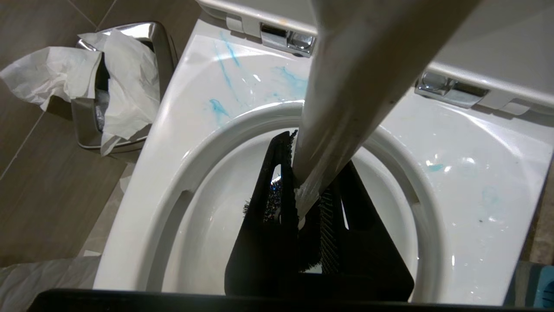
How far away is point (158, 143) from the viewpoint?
12.01 inches

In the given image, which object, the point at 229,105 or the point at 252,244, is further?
the point at 229,105

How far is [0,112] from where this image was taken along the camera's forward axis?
44.6cm

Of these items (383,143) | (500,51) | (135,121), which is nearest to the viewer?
(500,51)

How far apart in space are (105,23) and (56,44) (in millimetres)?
109

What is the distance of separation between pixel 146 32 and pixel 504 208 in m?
0.576

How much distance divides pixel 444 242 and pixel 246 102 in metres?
0.241

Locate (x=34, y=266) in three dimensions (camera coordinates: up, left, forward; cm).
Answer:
(-19.2, 42.1, 47.5)

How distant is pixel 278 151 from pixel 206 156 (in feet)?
0.725

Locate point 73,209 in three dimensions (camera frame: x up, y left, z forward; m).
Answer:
(-0.130, 0.493, 0.664)

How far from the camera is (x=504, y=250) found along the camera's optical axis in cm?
25.1

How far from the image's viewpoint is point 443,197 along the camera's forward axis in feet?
0.866

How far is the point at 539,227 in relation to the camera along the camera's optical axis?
589 mm

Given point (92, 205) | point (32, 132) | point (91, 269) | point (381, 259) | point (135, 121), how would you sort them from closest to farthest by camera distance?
point (381, 259), point (135, 121), point (32, 132), point (91, 269), point (92, 205)

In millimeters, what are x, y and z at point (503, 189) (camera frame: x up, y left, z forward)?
(-32, -212, 259)

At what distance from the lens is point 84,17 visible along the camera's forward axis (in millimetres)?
511

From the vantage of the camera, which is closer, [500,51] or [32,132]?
[500,51]

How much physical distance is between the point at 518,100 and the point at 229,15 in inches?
11.26

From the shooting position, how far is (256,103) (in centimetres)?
30.1

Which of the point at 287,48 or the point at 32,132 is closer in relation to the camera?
the point at 287,48

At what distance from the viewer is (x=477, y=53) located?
0.724ft

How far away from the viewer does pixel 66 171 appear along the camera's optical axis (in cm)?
60.3

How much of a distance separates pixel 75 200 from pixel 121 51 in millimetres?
396
